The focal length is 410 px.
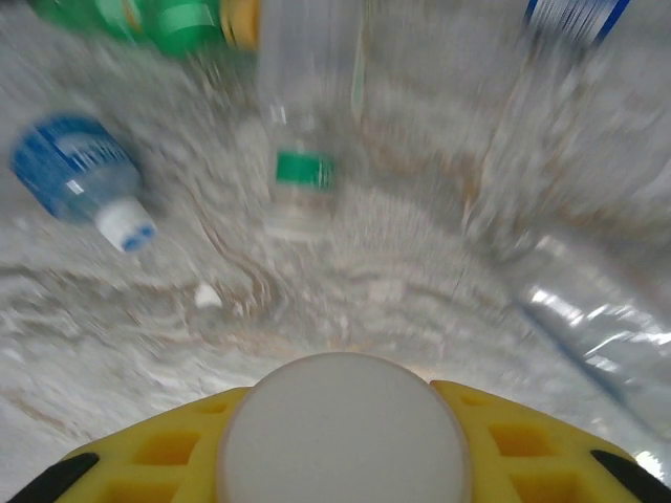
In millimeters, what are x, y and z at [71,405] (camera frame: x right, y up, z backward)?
(-225, -130, -344)

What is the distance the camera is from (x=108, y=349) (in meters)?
0.330

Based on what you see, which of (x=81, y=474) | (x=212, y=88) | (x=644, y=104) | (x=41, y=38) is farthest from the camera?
(x=41, y=38)

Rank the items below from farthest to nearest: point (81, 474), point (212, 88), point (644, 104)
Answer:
point (212, 88), point (644, 104), point (81, 474)

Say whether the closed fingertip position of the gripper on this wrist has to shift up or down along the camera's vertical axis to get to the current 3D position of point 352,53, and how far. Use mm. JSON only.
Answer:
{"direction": "up", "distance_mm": 141}

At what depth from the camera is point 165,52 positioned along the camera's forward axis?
0.265 m

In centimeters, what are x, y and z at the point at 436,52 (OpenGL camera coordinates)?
(6.1, 12.3, -25.1)

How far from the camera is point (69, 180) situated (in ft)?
0.823

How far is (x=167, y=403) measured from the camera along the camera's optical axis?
1.053 feet

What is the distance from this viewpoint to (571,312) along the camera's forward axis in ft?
0.808

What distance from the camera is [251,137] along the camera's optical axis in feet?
0.932

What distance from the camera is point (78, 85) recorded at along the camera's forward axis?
1.029 ft

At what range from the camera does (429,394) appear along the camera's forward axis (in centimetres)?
7.0

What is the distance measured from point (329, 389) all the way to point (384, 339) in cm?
21.0

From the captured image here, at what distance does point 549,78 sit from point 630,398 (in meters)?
0.197

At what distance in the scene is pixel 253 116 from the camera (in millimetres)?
283

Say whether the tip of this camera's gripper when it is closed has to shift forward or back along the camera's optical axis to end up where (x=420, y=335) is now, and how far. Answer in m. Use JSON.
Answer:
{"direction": "forward", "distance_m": 0.176}

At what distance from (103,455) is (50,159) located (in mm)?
249

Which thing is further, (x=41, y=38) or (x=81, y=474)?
(x=41, y=38)

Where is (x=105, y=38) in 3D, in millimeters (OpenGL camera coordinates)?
(-174, 161, -304)

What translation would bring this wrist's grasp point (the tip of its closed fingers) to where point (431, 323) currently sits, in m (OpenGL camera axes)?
(0.060, -0.011, -0.173)

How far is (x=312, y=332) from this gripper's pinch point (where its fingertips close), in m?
0.195

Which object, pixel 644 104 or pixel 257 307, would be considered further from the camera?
pixel 257 307

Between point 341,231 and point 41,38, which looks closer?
point 341,231

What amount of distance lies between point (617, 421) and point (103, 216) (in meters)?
0.346

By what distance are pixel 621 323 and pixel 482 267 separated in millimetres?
85

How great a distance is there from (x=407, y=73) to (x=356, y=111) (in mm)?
43
